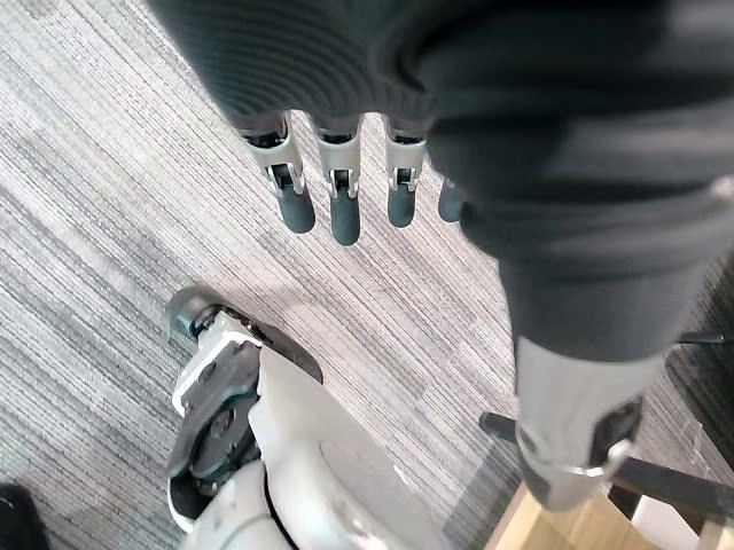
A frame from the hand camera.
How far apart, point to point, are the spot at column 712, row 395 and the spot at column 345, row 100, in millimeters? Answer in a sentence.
The 3D distance between the spot at column 712, row 395 and the spot at column 345, row 100 comes to 932 millimeters.
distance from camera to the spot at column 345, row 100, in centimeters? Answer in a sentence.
In this image, the depth of the spot at column 345, row 100 is roughly 7.4 centimeters.
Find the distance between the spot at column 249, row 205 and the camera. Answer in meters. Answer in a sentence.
Relative to the camera, the spot at column 249, row 205 sits at a depth of 0.437 meters.
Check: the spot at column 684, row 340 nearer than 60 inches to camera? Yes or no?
yes
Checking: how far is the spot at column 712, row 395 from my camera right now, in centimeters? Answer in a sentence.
The depth of the spot at column 712, row 395 is 67.3 centimeters.
